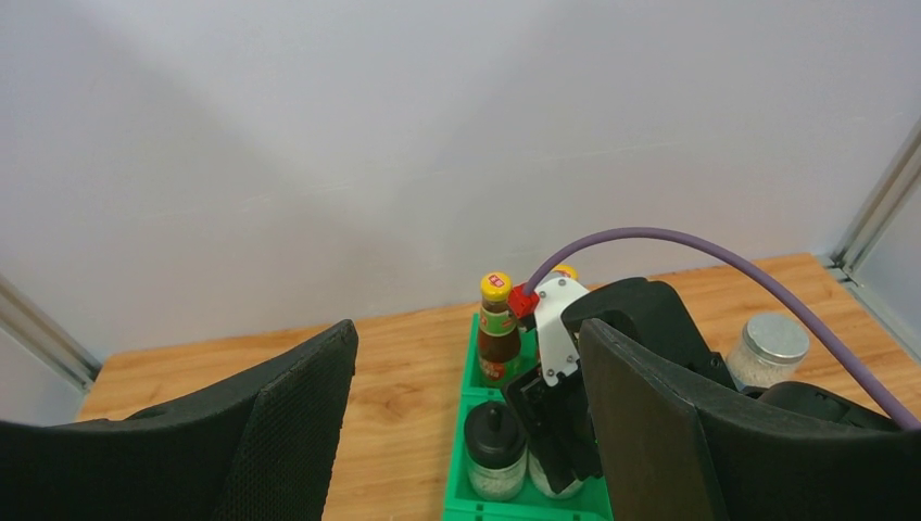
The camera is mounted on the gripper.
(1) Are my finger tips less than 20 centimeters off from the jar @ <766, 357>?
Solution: no
